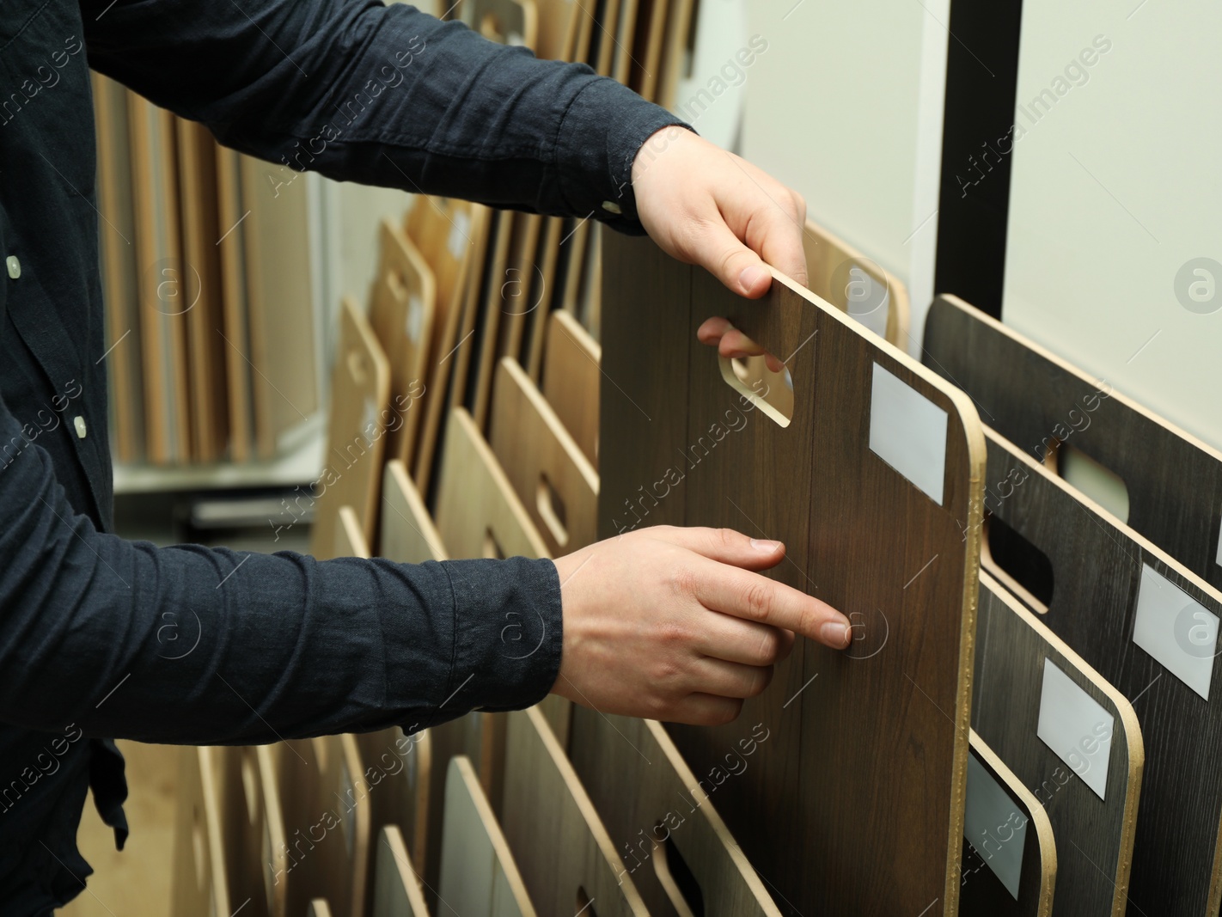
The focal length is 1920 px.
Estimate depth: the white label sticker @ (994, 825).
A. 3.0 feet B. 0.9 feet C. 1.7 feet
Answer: A
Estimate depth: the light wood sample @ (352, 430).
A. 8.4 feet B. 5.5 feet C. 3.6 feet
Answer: B
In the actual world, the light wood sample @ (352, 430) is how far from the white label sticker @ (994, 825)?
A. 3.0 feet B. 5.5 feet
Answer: A
